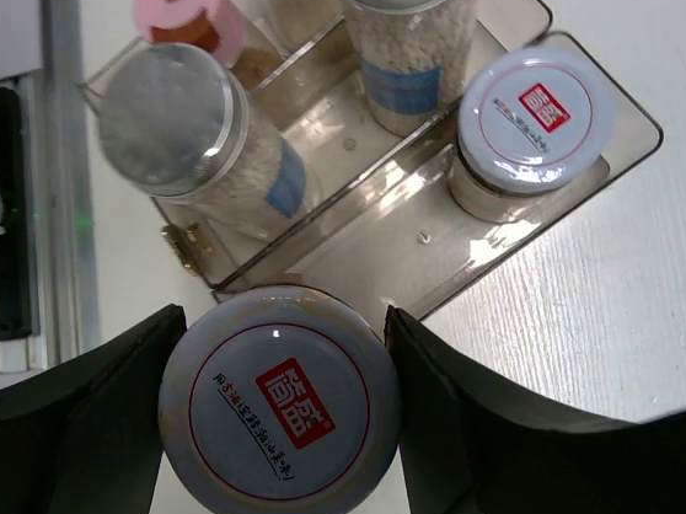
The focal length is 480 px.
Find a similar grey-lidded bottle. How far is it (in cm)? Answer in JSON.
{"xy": [536, 110], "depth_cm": 20.0}
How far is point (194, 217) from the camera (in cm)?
32.1
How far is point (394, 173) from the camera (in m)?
0.296
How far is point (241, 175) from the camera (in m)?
0.198
